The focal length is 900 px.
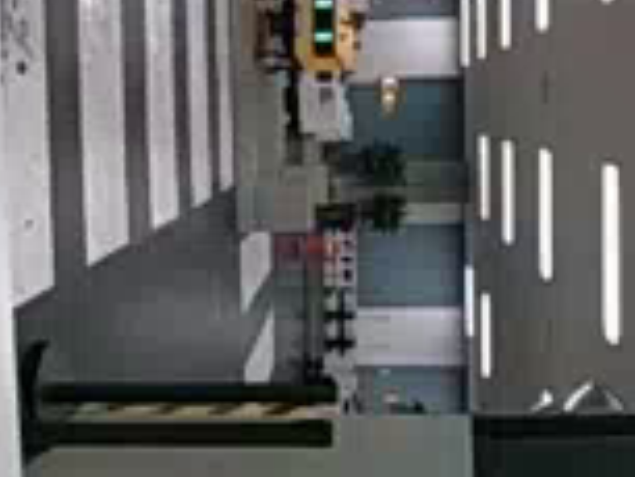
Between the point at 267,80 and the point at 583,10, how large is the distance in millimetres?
2604

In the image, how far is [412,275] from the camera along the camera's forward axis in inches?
406.27

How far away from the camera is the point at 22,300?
101.25 inches

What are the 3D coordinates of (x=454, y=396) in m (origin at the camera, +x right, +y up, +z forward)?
(1.498, -1.724, 10.309)

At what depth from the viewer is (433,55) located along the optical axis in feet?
33.72

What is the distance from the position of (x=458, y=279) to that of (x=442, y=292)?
23.7 cm

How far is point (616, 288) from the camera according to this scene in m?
6.39

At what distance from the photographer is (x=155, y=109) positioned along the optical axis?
13.280 ft

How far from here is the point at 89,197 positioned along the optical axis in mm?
3156

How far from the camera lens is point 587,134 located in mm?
7087

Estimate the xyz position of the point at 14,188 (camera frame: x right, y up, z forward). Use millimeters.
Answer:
(-849, 141, 2478)

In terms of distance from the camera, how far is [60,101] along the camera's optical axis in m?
2.86

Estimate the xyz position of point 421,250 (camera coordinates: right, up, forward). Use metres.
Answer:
(1.156, -0.119, 10.359)

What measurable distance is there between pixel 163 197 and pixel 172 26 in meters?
0.88

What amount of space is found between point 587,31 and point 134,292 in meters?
4.65

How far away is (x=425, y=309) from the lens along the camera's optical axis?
10278mm

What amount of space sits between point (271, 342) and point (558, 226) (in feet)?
9.43
